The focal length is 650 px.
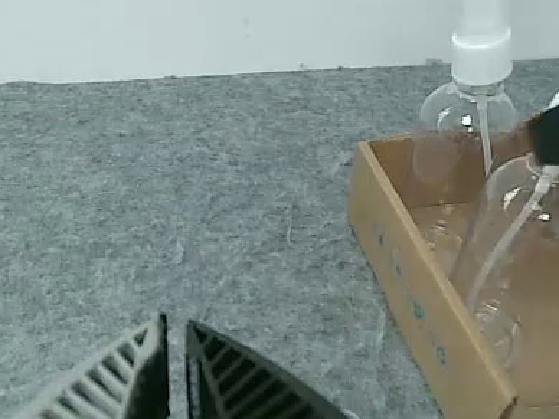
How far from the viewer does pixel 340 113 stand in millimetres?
452

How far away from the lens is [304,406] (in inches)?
3.94

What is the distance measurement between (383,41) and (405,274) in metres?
0.247

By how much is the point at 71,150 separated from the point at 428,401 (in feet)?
0.845

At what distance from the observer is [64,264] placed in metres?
0.327

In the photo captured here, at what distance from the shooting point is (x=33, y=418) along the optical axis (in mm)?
92

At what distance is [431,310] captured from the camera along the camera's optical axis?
274 millimetres

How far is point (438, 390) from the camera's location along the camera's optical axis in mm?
277

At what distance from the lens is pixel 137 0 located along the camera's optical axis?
437 mm

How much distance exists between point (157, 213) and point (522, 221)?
195mm

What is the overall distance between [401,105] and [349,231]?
0.457 feet

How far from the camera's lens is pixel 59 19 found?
43.6 cm

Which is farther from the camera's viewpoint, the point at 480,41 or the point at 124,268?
the point at 124,268

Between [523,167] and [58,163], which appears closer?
[523,167]

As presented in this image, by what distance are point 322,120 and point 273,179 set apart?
0.075m

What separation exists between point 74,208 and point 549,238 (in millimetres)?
243

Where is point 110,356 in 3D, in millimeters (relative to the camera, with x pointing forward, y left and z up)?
(110, 29, -25)

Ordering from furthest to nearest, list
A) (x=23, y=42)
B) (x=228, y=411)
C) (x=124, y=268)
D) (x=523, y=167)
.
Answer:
1. (x=23, y=42)
2. (x=124, y=268)
3. (x=523, y=167)
4. (x=228, y=411)

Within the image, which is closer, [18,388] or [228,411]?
[228,411]

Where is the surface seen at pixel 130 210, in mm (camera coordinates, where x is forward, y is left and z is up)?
(362, 84, -1)

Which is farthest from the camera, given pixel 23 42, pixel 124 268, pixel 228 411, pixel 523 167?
pixel 23 42

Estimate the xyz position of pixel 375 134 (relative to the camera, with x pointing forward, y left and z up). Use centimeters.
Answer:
(43.4, -6.3, 4.9)

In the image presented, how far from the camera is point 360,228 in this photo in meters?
0.346
